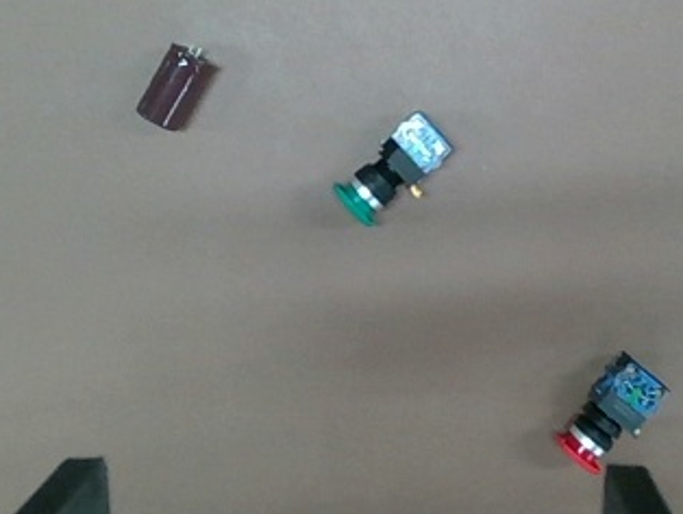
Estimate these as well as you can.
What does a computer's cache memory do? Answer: It keeps frequently used data close to the processor so it can be reached quickly.
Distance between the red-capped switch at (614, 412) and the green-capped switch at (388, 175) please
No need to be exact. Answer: 22 cm
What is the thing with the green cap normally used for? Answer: It is normally pressed by hand to control an electrical circuit, such as starting a machine.
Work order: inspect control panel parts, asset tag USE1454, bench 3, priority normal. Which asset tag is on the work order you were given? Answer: Asset tag USE1454
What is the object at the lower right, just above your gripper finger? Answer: It is a push-button switch with a red cap.
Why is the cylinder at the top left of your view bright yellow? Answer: It isn't yellow; the cylinder is a dark purplish brown.
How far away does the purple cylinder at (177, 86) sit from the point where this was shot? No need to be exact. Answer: 54 cm
